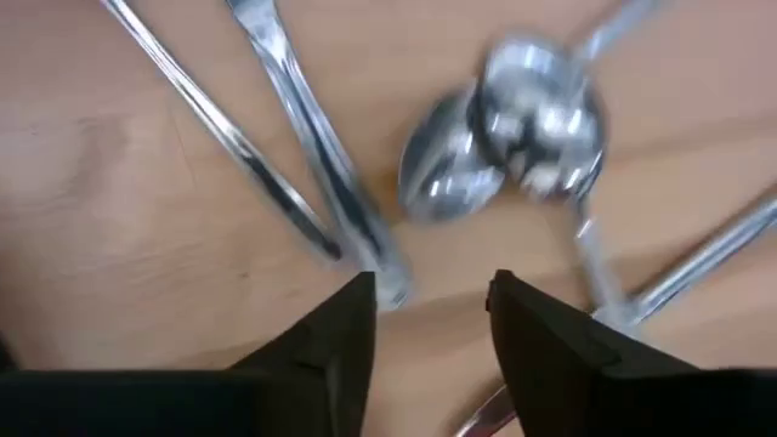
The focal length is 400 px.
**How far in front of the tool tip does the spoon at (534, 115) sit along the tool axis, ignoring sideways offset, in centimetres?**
4.4 cm from the fingertips.

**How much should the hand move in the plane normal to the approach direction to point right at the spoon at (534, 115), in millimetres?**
It's 39 mm right and 44 mm up in the gripper's frame.

